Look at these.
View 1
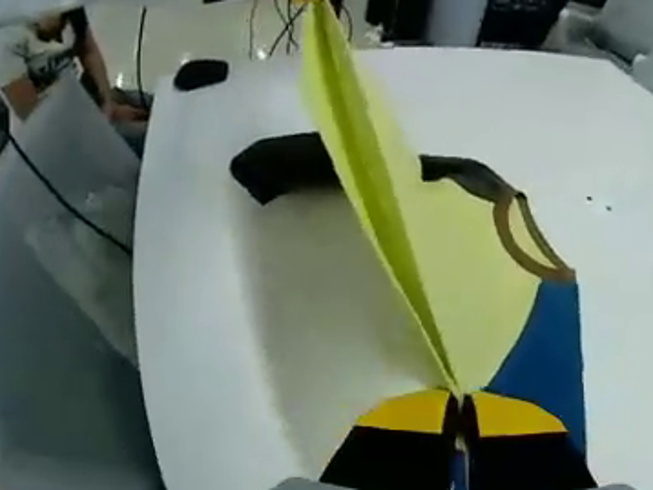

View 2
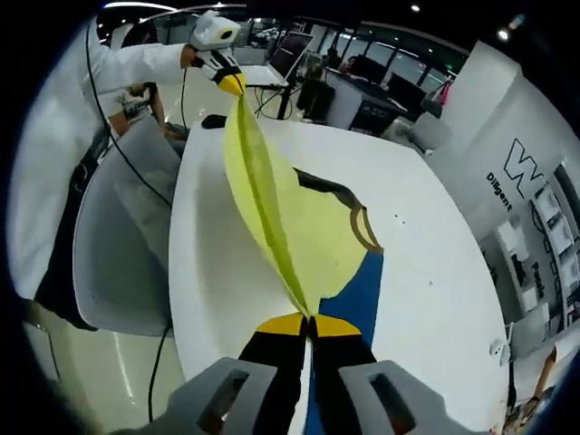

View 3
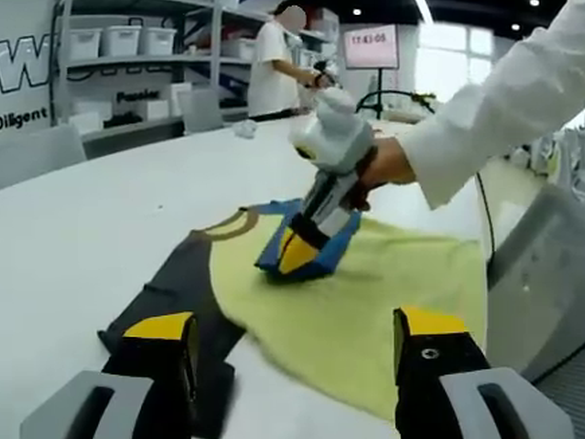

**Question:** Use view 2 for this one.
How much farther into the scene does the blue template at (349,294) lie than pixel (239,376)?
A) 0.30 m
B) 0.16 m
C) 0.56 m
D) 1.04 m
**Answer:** A

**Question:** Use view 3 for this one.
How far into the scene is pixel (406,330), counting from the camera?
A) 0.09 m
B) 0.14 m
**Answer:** A

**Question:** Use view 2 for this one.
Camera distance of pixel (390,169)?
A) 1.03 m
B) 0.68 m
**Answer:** B

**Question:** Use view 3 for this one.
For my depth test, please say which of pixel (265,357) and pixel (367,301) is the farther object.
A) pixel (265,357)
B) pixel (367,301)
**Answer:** B

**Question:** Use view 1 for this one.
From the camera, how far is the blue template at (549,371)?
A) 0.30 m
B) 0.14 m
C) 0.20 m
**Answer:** A

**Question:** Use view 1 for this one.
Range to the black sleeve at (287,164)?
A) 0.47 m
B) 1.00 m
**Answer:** A

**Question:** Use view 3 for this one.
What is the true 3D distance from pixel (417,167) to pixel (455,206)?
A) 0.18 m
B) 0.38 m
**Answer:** B

